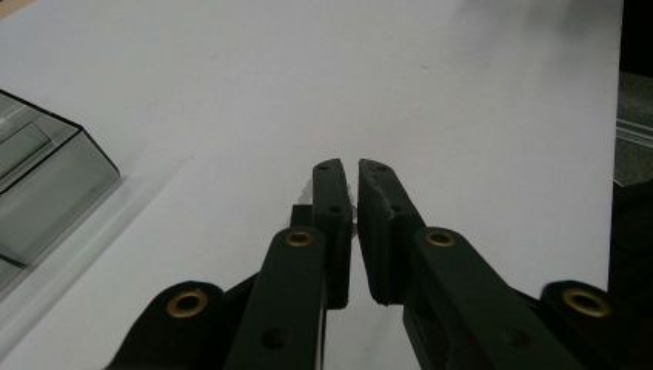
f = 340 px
1. Is the spot at pixel (342, 336) set back farther from the camera than the spot at pixel (113, 108)?
no
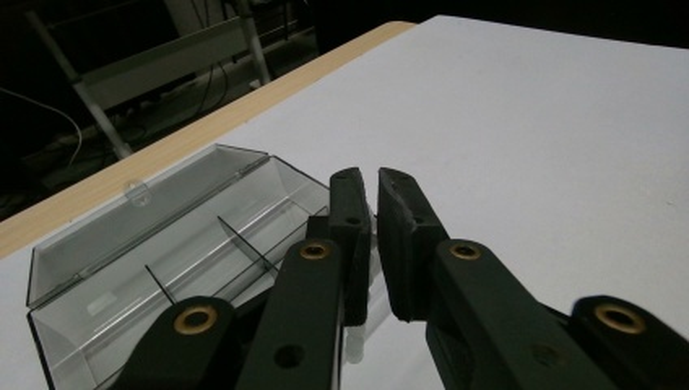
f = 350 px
2. Is the spot at pixel (267, 137) set back farther from the camera than the spot at pixel (624, 213)?
yes
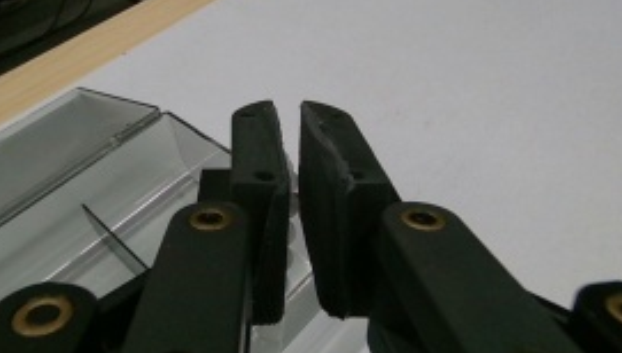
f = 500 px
3. Is the spot at pixel (33, 232) set back farther from the camera than the spot at pixel (611, 24)?
no
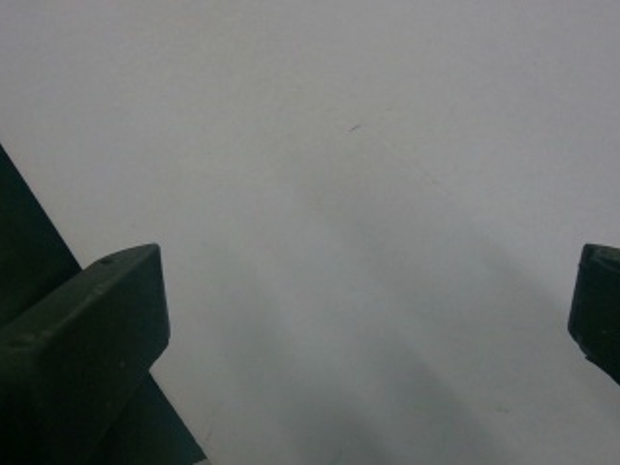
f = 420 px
4. Is the spot at pixel (343, 43) set back farther from the camera than the spot at pixel (465, 376)?
yes
